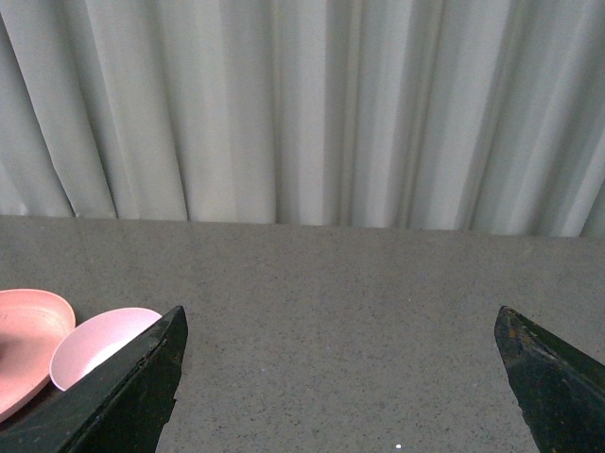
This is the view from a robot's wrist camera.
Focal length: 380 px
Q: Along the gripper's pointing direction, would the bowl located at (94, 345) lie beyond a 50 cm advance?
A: No.
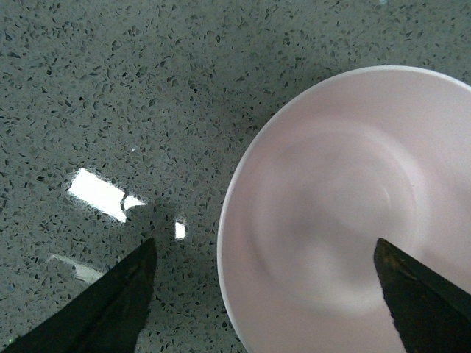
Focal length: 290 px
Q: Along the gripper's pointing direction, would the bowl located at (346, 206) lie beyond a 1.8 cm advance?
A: Yes.
